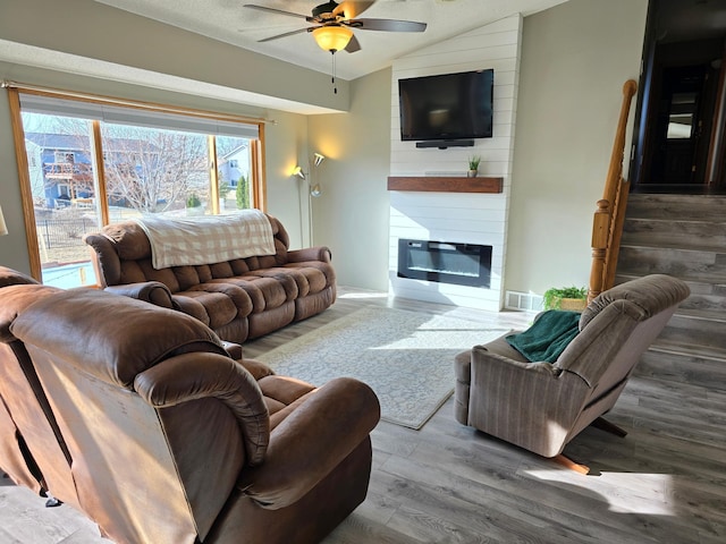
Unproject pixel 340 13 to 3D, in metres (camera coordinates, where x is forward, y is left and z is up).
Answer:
(2.94, 0.14, 1.65)

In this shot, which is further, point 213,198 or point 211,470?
point 213,198

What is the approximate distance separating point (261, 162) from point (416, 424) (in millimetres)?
3895

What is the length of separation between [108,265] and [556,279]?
162 inches

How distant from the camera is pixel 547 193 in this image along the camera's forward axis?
184 inches

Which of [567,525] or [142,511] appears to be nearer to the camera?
[142,511]

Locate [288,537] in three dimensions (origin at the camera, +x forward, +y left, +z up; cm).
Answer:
(154, 25, -89)

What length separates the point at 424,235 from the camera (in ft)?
17.3

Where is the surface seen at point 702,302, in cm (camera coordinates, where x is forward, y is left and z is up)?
(343, -251, -22)

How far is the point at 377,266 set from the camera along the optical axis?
19.3ft

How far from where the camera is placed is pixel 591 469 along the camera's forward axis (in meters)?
2.25

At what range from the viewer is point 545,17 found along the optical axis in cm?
442

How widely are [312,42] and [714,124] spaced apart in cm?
552

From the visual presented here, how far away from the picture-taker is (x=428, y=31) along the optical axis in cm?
449

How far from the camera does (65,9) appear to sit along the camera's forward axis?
2.93 meters

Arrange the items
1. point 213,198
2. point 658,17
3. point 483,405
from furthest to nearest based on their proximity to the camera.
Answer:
1. point 658,17
2. point 213,198
3. point 483,405

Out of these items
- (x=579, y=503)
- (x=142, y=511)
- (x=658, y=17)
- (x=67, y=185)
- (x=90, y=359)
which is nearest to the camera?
(x=90, y=359)

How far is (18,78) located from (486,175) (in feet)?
13.4

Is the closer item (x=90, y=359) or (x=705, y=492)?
(x=90, y=359)

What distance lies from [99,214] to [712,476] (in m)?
4.65

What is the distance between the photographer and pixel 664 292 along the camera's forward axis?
205 centimetres

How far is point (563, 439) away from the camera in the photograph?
7.12ft

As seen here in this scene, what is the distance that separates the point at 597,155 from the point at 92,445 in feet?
14.9
